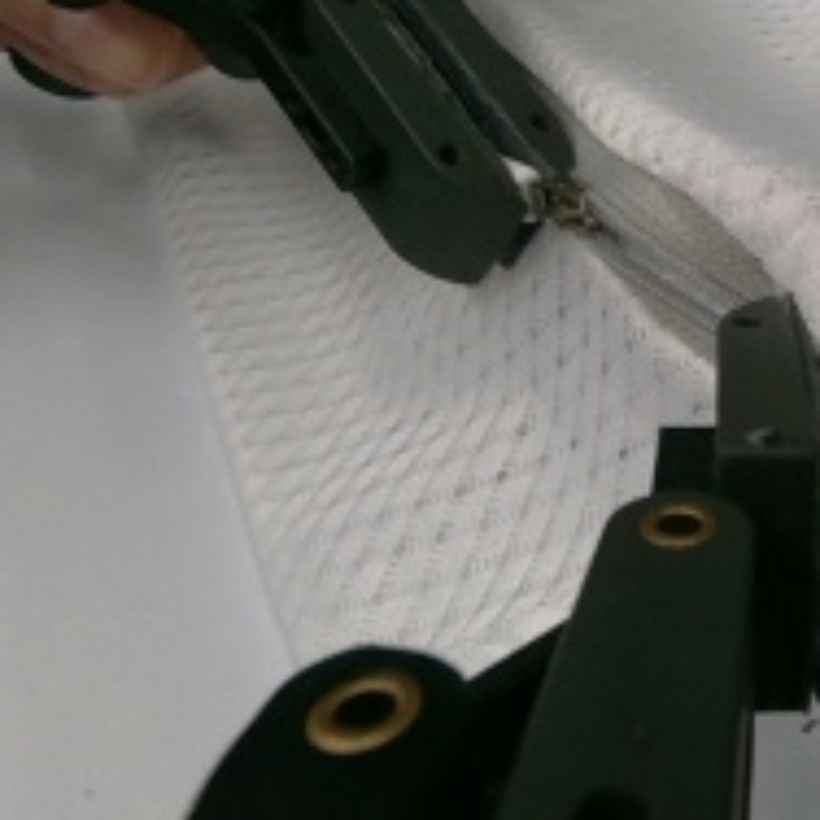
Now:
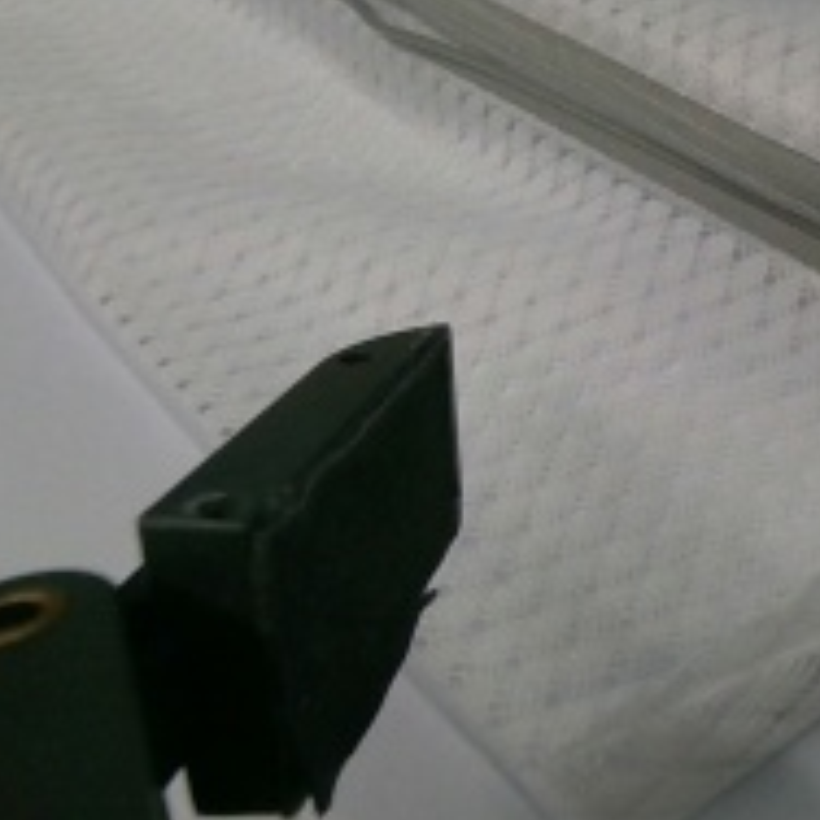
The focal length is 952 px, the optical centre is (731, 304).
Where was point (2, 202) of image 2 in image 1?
[253, 347]
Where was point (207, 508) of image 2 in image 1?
on the gripper
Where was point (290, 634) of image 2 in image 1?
on the gripper
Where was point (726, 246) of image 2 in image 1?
out of view
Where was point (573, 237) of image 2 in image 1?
hidden
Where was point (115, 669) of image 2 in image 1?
on the gripper
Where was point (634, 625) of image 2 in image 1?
out of view
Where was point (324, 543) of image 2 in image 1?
on the gripper
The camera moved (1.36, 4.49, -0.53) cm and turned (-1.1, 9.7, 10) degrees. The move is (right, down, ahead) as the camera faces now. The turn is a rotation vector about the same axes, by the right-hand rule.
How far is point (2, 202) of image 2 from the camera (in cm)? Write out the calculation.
In image 1: (253, 347)
Lens distortion: too large to triangulate
Estimated depth ≈ 18.2 cm
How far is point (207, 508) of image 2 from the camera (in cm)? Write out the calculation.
In image 1: it moves with the camera, so can't triangulate
Estimated depth ≈ 6.2 cm
